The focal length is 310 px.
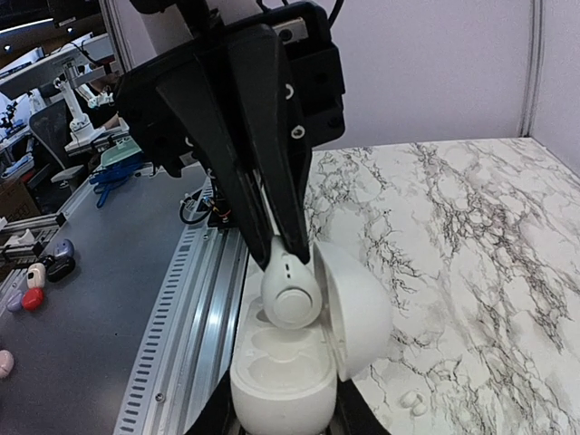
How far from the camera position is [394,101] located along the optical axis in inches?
26.78

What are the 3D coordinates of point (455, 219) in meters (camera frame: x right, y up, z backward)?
(0.275, -0.006, -0.445)

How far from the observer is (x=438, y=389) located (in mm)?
253

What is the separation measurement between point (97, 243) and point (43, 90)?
148.0 cm

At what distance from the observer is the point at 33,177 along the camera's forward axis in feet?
8.024

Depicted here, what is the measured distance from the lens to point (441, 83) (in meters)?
0.642

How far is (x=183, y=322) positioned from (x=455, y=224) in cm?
42.1

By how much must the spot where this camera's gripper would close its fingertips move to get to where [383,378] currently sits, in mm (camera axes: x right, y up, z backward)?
(102, -114, -185)

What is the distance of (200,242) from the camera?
19.86 inches

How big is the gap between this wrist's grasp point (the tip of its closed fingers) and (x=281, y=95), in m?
0.091

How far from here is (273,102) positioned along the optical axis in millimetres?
93

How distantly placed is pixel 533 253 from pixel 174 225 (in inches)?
23.86

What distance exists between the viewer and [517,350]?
0.846 feet

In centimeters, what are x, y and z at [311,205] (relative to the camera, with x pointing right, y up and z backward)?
(5.0, 1.8, -53.5)

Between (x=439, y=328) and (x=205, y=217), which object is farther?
(x=205, y=217)

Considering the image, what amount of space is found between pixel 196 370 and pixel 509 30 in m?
0.944

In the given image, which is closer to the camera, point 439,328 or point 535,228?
point 439,328

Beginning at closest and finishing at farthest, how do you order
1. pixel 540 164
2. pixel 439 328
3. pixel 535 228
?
pixel 439 328 < pixel 535 228 < pixel 540 164

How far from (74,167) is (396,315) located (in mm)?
1559

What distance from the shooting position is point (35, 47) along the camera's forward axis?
2.685 meters

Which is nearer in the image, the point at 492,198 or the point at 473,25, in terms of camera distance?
the point at 492,198

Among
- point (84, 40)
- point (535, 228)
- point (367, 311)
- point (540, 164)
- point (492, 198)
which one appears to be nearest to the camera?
point (367, 311)

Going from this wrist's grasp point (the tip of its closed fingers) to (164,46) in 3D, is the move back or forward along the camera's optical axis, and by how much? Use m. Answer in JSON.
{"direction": "forward", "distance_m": 0.027}

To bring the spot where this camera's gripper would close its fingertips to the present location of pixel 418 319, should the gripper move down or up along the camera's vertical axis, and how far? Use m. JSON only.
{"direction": "down", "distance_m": 0.068}

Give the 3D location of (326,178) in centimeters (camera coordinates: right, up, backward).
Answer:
(8.6, 7.1, -59.7)

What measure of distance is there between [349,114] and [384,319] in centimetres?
69.9

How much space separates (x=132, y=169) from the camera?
2.546 feet
